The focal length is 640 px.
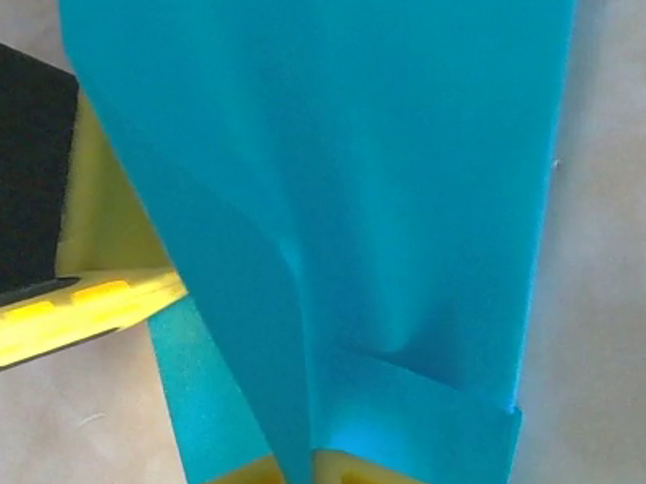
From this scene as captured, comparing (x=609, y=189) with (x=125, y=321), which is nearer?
(x=609, y=189)

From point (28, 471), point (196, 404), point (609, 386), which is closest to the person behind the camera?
point (609, 386)

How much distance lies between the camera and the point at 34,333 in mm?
117

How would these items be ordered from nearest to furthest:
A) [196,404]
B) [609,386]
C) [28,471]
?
1. [609,386]
2. [196,404]
3. [28,471]

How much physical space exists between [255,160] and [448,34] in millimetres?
46

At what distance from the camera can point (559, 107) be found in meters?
0.096

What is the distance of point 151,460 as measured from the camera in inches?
5.54

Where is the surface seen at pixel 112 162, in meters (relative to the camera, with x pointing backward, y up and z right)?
(-0.106, 0.014, -0.036)

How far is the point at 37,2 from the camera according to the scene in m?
0.204

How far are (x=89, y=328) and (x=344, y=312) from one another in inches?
2.14

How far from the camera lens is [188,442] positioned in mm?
129

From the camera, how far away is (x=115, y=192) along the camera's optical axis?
4.15 inches

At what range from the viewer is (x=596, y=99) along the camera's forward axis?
92mm

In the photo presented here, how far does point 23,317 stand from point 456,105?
3.21 inches

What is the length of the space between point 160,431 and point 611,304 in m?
0.098

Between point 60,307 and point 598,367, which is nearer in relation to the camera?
point 598,367

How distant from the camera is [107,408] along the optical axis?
0.501 ft

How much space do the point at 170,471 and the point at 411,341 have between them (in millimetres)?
66

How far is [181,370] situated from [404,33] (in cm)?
8.1

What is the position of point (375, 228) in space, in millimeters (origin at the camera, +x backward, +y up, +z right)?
(-112, 2, 9)

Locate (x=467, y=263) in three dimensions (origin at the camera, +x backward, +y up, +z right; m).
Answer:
(-0.102, -0.003, 0.023)

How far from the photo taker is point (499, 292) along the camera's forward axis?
9.8 centimetres
